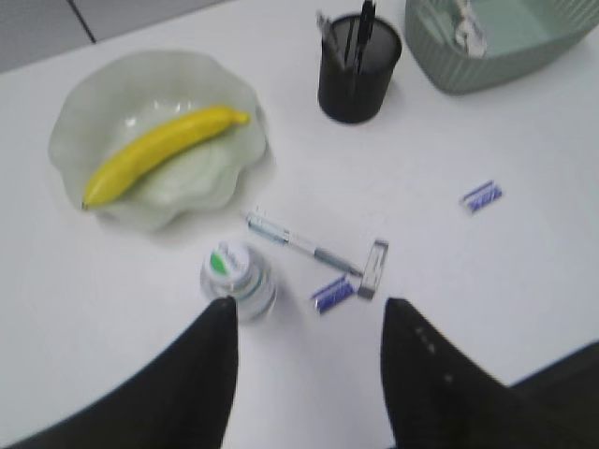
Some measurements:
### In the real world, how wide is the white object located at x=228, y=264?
approx. 31 mm

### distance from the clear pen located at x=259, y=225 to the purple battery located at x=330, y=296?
approx. 106 mm

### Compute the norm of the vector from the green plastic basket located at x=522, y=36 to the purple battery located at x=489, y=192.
approx. 228 mm

